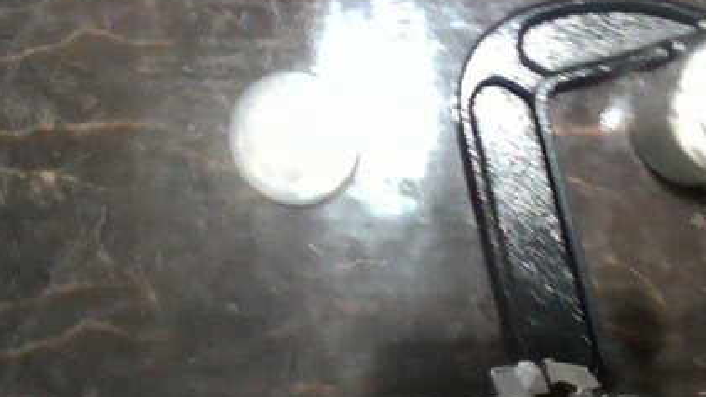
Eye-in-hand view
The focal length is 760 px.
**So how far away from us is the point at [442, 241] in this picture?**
~38.8 cm

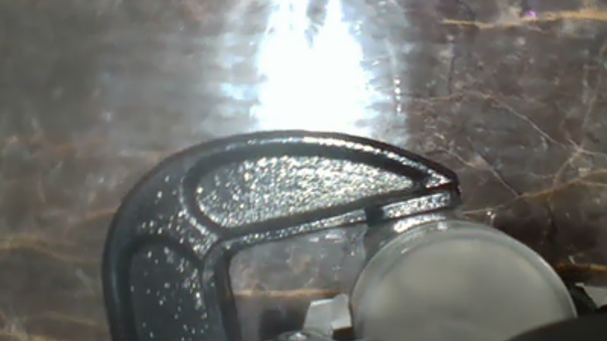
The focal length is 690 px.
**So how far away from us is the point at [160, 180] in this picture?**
~26.3 cm

